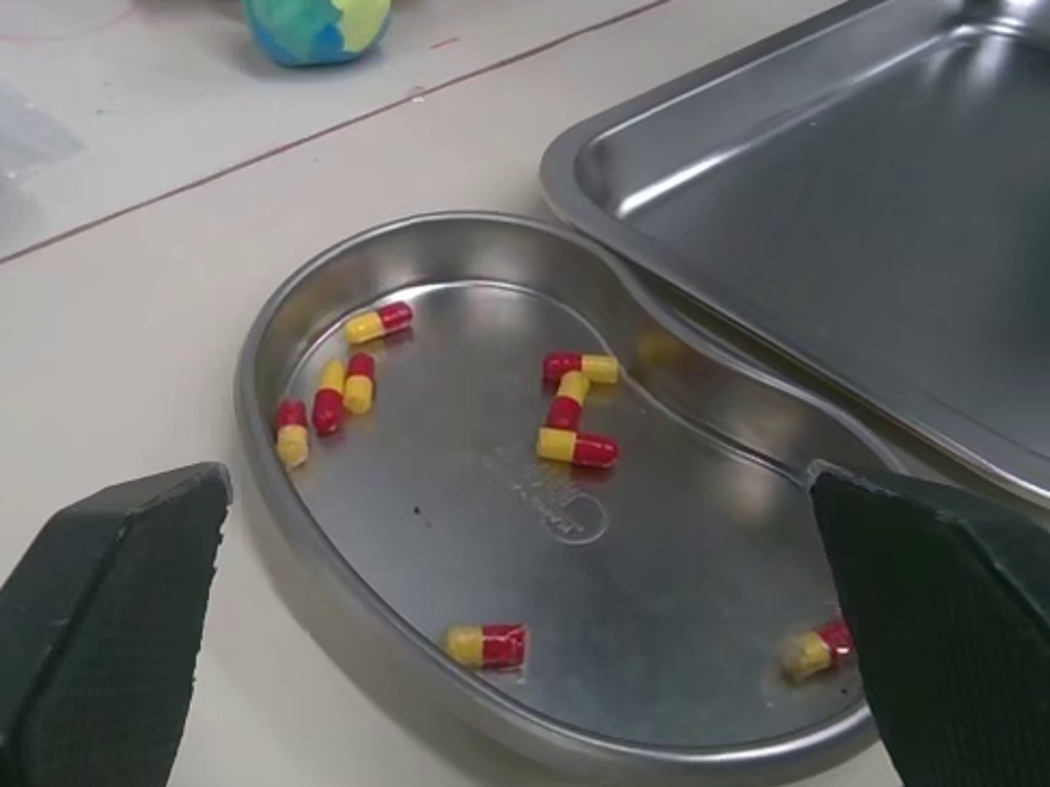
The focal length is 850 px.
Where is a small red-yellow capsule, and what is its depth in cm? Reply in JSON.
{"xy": [361, 384], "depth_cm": 22.6}
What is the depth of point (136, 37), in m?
0.402
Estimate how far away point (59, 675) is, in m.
0.060
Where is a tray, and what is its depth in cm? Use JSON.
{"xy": [656, 574], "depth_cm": 18.7}
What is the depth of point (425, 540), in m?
0.197
